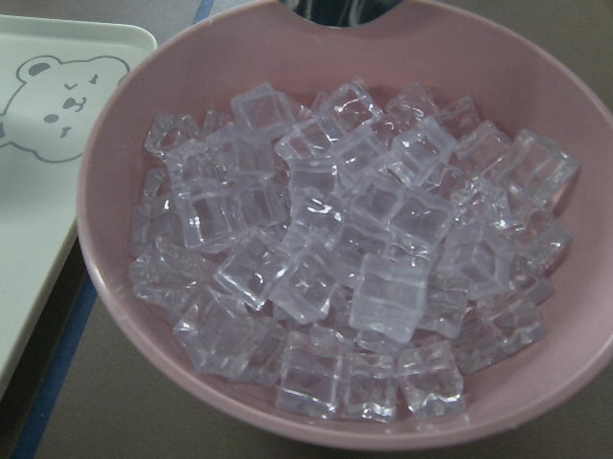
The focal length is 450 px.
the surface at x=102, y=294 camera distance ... 13.1 centimeters
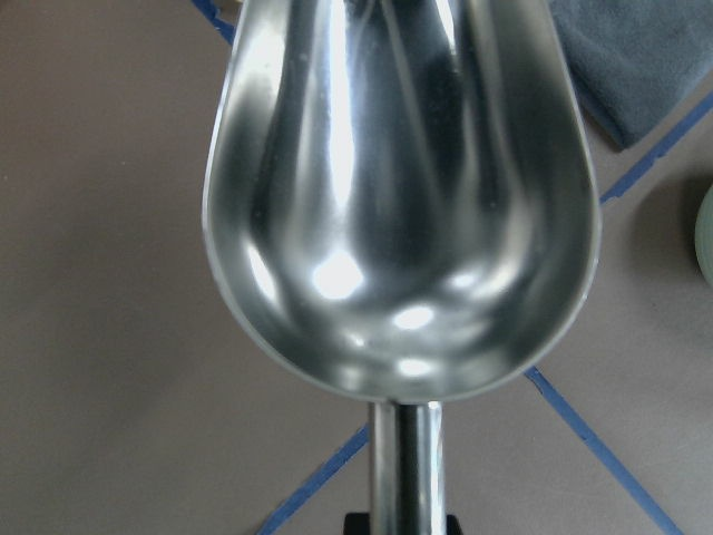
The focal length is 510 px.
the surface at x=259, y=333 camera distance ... 14.2 centimeters
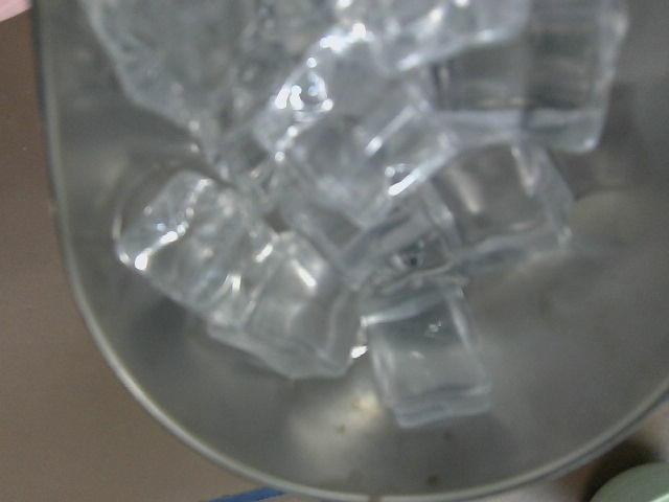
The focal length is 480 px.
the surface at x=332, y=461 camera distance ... 13.9 centimeters
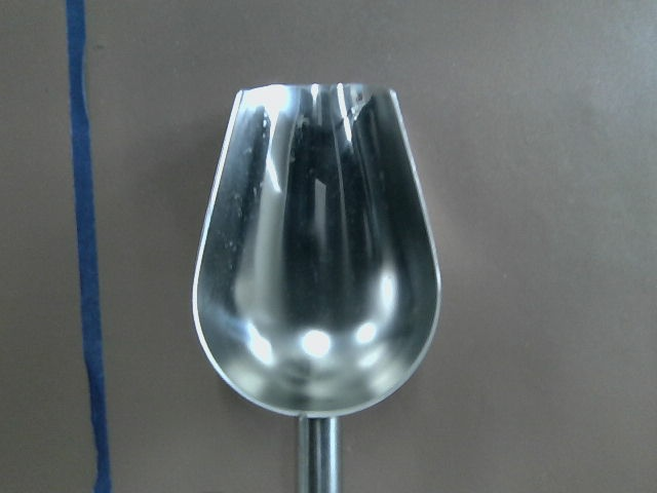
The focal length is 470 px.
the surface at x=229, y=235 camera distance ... 22.3 centimeters
